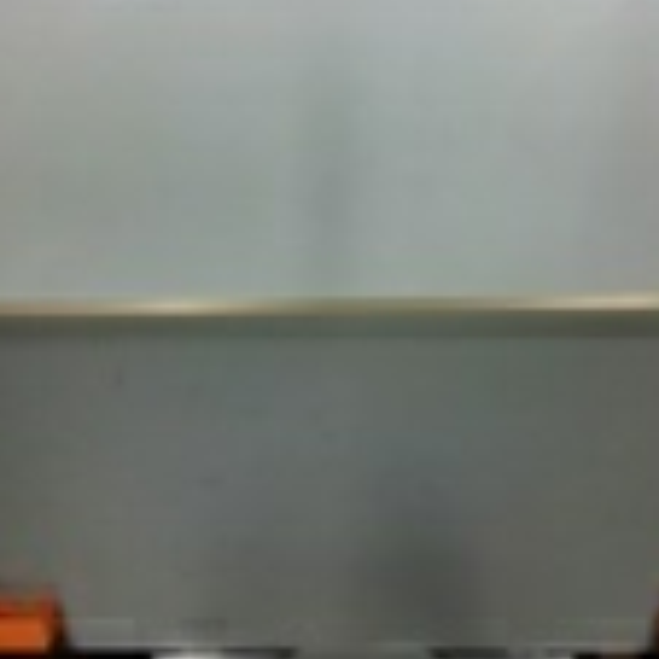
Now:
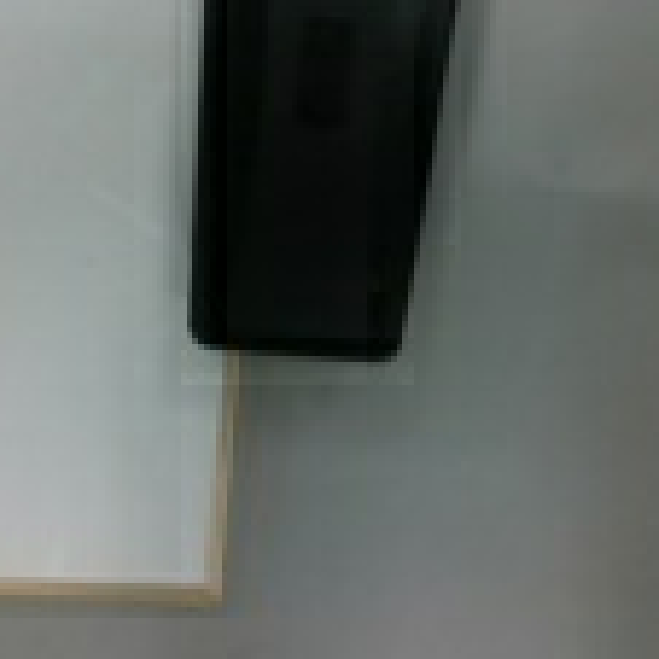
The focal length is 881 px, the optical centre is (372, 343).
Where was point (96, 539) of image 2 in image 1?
out of view
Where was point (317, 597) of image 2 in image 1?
out of view
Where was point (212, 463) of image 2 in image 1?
out of view
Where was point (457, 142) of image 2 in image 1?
out of view
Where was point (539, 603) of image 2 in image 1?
out of view
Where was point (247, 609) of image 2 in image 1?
out of view
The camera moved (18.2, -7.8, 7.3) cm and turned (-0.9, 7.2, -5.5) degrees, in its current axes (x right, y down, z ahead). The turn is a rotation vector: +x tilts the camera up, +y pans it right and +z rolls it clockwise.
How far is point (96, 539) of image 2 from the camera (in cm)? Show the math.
Match in image 1: out of view, so can't triangulate
Depth by eye ≈ 25.2 cm
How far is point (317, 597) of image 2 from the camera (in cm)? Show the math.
Match in image 1: out of view, so can't triangulate
Depth by eye ≈ 27.9 cm
